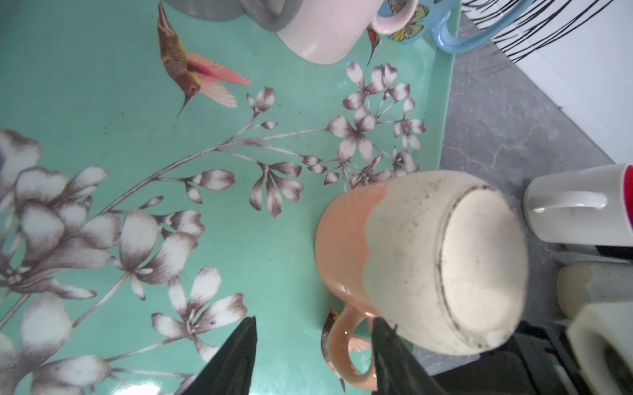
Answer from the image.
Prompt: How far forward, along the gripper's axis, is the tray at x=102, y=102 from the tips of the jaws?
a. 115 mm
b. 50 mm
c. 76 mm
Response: c

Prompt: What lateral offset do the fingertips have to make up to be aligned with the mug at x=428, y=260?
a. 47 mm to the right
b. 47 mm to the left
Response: a

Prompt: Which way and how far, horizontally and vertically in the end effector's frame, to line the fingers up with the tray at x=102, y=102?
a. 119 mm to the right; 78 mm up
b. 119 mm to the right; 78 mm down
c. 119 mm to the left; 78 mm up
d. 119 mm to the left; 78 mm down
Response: c

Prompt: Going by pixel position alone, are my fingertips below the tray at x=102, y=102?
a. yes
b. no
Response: a

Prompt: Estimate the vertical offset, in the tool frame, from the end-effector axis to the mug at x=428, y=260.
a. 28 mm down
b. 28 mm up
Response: b

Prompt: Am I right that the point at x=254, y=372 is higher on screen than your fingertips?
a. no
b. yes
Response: a

